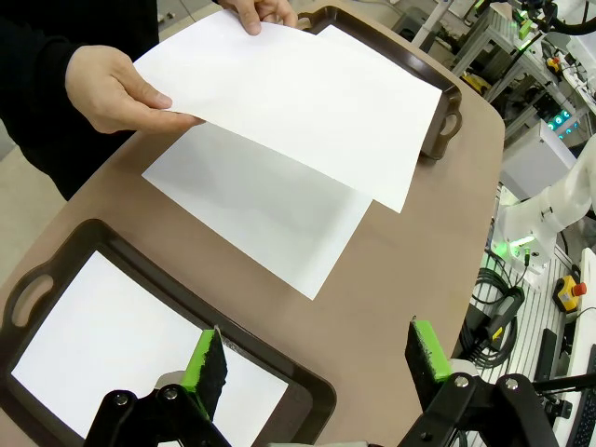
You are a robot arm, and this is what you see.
[request] What's the depth to point (x=470, y=22), in cm? Just the number.
[reply] 228
[request] How far into the scene is point (x=370, y=28), counting from the camera, in cm? Just the number.
[reply] 69
[request] If you measured straight from point (x=531, y=286) to point (x=222, y=84) with a ruler, what would you get, in cm? Just the number.
[reply] 92
[request] Measure how far point (x=28, y=254) and point (x=470, y=22) are from each other. Measure in cm. Just the number.
[reply] 328
[request] In the actual world, point (x=516, y=213) is how far from point (x=370, y=28), in cm? Just the number.
[reply] 60
